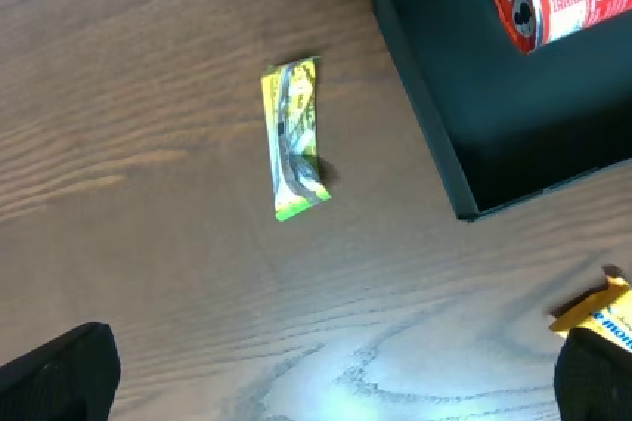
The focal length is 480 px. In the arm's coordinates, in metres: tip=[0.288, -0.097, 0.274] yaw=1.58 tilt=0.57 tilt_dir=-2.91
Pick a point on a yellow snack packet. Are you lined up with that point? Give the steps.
Yellow snack packet: pixel (610, 313)
Where the gripper would land: (381, 258)
Error right in the picture ≈ 0.157 m
Error up in the picture ≈ -0.033 m
Picture right, in the arm's axes = (cos(yaw), sin(yaw)) = (cos(1.58), sin(1.58)) = (-0.009, 1.000)
Picture up, in the arm's axes = (-sin(yaw), cos(yaw)) = (-1.000, -0.009)
Move = error right × picture right + error up × picture up = 0.157 × (-0.009, 1.000) + (-0.033) × (-1.000, -0.009) = (0.032, 0.157) m
Target = tip + move = (0.288, -0.097) + (0.032, 0.157) = (0.320, 0.060) m
Distance to move = √(0.032² + 0.157²) = 0.160 m
Lined up (within 0.02 m)? 0.160 ≥ 0.02, so no
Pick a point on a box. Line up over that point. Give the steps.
Box: pixel (533, 120)
Where the gripper would land: (381, 258)
Error right in the picture ≈ 0.115 m
Error up in the picture ≈ 0.105 m
Picture right, in the arm's axes = (cos(yaw), sin(yaw)) = (cos(1.58), sin(1.58)) = (-0.009, 1.000)
Picture up, in the arm's axes = (-sin(yaw), cos(yaw)) = (-1.000, -0.009)
Move = error right × picture right + error up × picture up = 0.115 × (-0.009, 1.000) + 0.105 × (-1.000, -0.009) = (-0.106, 0.114) m
Target = tip + move = (0.288, -0.097) + (-0.106, 0.114) = (0.182, 0.017) m
Distance to move = √((-0.106)² + 0.114²) = 0.156 m
Lined up already (within 0.02 m)? 0.156 ≥ 0.02, so no
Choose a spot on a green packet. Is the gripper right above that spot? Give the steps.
Green packet: pixel (288, 81)
Where the gripper would land: (381, 258)
Error right in the picture ≈ -0.069 m
Error up in the picture ≈ 0.132 m
Picture right, in the arm's axes = (cos(yaw), sin(yaw)) = (cos(1.58), sin(1.58)) = (-0.009, 1.000)
Picture up, in the arm's axes = (-sin(yaw), cos(yaw)) = (-1.000, -0.009)
Move = error right × picture right + error up × picture up = -0.069 × (-0.009, 1.000) + 0.132 × (-1.000, -0.009) = (-0.131, -0.070) m
Target = tip + move = (0.288, -0.097) + (-0.131, -0.070) = (0.157, -0.167) m
Distance to move = √((-0.131)² + (-0.070)²) = 0.149 m
Lined up (within 0.02 m)? 0.149 ≥ 0.02, so no
